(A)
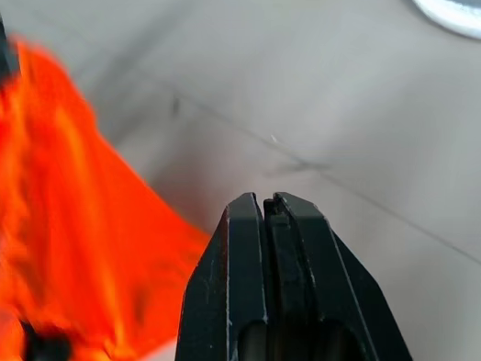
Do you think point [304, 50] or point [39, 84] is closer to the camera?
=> Point [39, 84]
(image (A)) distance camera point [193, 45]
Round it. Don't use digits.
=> Thirty-eight centimetres
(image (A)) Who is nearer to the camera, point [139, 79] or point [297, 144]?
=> Point [297, 144]
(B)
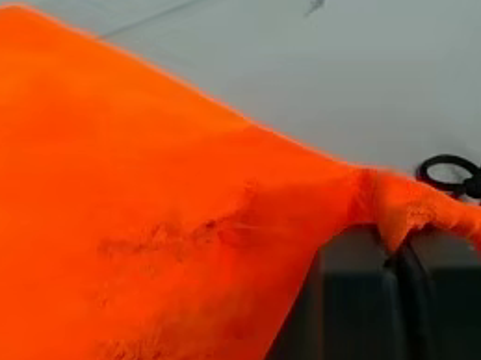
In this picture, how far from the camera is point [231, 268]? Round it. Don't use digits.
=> Thirteen centimetres
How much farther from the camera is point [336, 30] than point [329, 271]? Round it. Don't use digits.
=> Eighteen centimetres
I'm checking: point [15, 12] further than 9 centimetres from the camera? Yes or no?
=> Yes
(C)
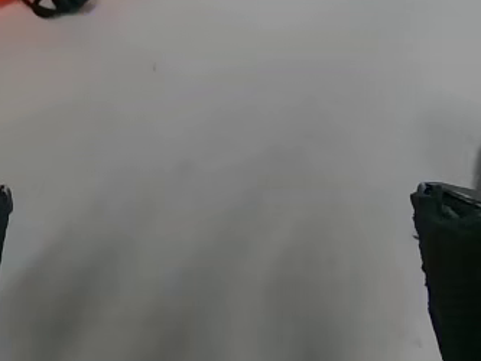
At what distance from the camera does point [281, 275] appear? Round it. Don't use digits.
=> Nineteen centimetres
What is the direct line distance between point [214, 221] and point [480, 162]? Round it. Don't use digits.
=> Eleven centimetres
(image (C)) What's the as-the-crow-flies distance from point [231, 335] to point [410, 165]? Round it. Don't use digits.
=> Eleven centimetres
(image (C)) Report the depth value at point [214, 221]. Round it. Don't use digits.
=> Twenty centimetres
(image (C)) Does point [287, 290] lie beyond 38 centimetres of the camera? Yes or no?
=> No
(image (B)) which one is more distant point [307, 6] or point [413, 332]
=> Point [307, 6]
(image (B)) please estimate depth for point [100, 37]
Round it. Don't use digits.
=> Twenty-four centimetres
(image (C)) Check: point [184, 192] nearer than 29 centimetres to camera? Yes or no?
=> Yes
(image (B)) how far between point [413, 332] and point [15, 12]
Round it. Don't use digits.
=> Twenty centimetres
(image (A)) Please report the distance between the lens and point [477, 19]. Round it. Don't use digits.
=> Thirty centimetres
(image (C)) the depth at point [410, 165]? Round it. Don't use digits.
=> Twenty-three centimetres
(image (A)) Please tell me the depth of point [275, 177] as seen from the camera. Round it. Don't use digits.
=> Thirty centimetres
